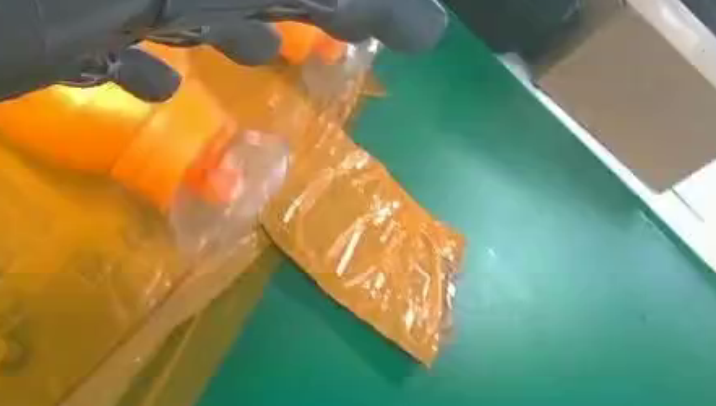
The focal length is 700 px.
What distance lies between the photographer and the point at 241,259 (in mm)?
342

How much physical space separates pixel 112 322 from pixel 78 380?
0.030m

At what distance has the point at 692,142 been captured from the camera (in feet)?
2.690

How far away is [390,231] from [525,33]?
0.423m

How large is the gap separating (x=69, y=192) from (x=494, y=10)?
577 mm

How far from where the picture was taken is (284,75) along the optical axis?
1.518ft

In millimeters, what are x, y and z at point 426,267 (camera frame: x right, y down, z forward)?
(42, 41, 442)

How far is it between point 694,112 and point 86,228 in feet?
2.339

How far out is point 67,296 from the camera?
26.3cm

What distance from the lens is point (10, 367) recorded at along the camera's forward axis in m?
0.232

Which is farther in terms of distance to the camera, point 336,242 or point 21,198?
point 336,242

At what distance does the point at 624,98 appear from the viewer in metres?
0.802

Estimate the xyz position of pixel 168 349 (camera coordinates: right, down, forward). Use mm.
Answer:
(-81, 62, 286)

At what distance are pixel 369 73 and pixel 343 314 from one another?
0.240 m

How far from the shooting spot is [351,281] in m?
0.388

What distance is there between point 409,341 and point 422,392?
2.8cm

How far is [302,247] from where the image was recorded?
1.237ft

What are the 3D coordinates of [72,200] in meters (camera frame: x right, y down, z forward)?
(-0.124, -0.001, 0.290)

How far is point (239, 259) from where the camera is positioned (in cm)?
34.1
